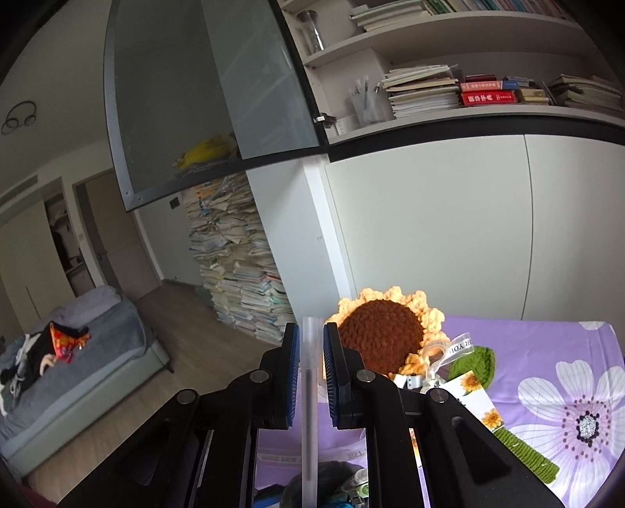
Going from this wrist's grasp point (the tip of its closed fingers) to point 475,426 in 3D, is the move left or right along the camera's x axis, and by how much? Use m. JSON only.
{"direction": "right", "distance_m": 0.049}

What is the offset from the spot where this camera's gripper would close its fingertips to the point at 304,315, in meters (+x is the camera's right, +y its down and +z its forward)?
(-0.024, 0.139, 0.738)

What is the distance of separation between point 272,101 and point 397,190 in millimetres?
371

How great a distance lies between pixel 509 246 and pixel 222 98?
0.711 metres

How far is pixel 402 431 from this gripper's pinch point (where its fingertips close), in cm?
8.2

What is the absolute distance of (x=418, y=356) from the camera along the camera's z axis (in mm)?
266

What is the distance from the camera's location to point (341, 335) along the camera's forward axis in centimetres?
33.7

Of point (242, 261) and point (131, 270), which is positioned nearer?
point (242, 261)

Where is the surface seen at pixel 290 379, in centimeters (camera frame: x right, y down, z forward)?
(-0.8, 4.1, 8.1)

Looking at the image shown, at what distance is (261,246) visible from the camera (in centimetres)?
95.4

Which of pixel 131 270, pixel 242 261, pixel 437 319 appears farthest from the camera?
pixel 131 270

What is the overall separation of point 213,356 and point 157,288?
248.9cm

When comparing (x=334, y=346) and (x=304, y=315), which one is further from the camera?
(x=304, y=315)

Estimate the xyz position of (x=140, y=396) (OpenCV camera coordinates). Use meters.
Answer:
(-1.020, 0.776, 1.024)

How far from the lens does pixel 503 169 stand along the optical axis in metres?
0.354

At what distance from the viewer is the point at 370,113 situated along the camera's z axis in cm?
50.7

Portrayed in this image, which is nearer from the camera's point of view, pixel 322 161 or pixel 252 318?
pixel 322 161

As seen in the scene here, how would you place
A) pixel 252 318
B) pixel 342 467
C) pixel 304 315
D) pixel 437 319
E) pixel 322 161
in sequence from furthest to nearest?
pixel 252 318 → pixel 304 315 → pixel 322 161 → pixel 437 319 → pixel 342 467

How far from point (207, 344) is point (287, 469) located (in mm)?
1420

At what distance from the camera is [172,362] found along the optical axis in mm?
1318

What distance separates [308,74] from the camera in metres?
0.528

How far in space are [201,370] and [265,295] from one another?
626 millimetres

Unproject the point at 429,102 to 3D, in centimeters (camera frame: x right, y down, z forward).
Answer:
(28.4, -39.6, 42.7)

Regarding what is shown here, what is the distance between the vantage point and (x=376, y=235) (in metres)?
0.624

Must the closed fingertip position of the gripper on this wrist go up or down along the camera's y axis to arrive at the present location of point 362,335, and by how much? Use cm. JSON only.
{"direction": "down", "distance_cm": 5.5}

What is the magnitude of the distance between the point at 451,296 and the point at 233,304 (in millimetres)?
1215

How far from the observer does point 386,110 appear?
496 mm
